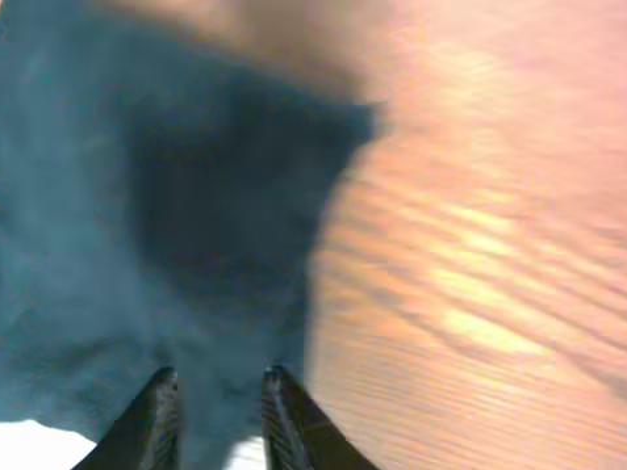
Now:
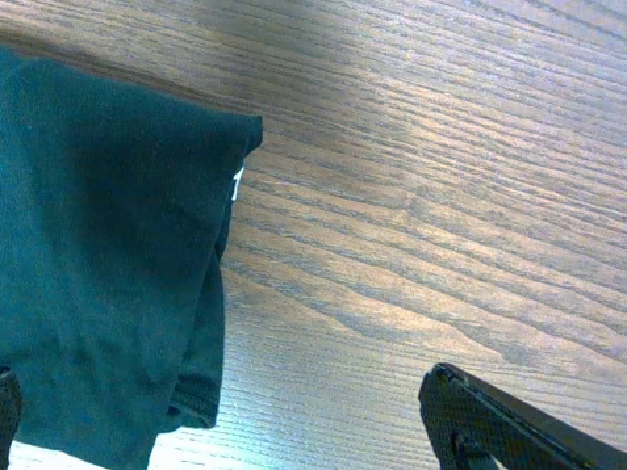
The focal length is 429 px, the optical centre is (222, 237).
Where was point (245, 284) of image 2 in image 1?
[335, 288]
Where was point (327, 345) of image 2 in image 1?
[419, 362]
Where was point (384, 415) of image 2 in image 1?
[473, 443]
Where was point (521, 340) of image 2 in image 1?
out of view
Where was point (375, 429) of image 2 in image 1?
[462, 457]
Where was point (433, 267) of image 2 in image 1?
[542, 285]
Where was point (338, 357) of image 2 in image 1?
[429, 376]
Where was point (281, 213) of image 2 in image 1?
[381, 213]
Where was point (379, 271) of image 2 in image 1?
[482, 285]
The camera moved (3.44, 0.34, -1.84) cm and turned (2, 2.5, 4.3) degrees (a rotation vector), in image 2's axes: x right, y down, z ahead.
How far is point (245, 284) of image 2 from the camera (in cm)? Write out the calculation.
In image 1: (335, 288)
Lens distortion: small
Corrected for the turn = (335, 288) rotated by (-2, -2.5, -4.3) degrees = (320, 295)
Disparity in x = 320 - 245 = 75 px
Pixels from centre = 320 - 222 = 98 px
Depth = (focal length · move right - pixels from centre · move ahead) / disparity = (429 · 3.44 - 98 · (-1.84)) / 75 = (1475.76 - (-180.32)) / 75 = 1656.08 / 75 = 22.1 cm
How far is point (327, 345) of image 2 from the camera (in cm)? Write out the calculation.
In image 1: (419, 362)
Lens distortion: small
Corrected for the turn = (419, 362) rotated by (-2, -2.5, -4.3) degrees = (408, 361)
Disparity in x = 408 - 327 = 81 px
Pixels from centre = 408 - 222 = 186 px
Depth = (focal length · move right - pixels from centre · move ahead) / disparity = (429 · 3.44 - 186 · (-1.84)) / 81 = (1475.76 - (-342.24)) / 81 = 1818 / 81 = 22.4 cm
